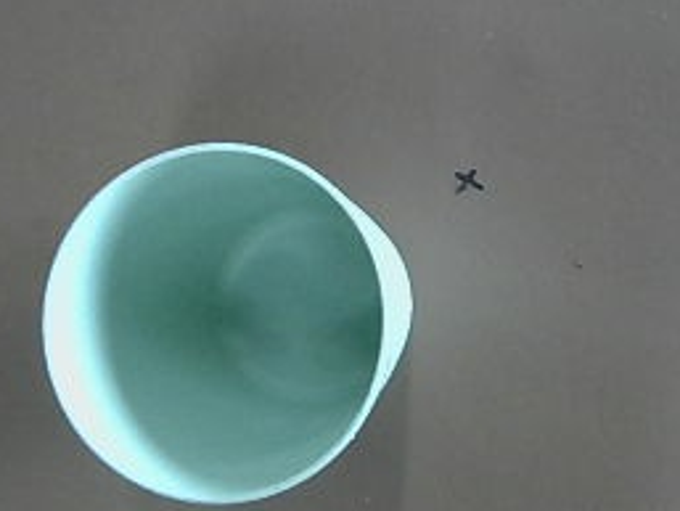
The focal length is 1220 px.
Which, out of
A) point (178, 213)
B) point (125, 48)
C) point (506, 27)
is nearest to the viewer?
point (178, 213)

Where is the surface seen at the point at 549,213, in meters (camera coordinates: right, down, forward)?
(0.056, -0.011, 0.326)

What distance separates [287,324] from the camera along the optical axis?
0.341 m

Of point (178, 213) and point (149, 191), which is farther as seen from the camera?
point (178, 213)

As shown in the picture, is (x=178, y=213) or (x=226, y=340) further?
(x=226, y=340)

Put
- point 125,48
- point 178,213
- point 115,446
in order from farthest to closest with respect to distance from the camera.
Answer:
1. point 125,48
2. point 178,213
3. point 115,446

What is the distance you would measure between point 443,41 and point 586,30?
0.128ft

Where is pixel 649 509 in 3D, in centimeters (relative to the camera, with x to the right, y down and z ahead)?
(8.2, 6.8, 32.2)

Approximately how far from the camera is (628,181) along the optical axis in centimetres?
32.1

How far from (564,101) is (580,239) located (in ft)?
0.123

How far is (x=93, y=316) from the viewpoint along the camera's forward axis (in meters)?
0.285

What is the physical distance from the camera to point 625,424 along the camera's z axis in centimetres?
32.3

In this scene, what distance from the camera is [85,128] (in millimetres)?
357

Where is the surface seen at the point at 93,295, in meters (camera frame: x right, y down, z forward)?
(-0.056, 0.009, 0.285)

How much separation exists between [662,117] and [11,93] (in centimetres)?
18.6

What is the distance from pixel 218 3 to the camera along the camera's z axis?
1.140ft

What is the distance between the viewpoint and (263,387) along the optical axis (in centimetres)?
33.9

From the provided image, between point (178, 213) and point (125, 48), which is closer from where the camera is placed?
point (178, 213)

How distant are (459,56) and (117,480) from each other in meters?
0.154

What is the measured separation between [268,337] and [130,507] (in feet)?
0.210

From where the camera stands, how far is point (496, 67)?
1.080ft

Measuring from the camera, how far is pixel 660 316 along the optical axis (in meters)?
0.320
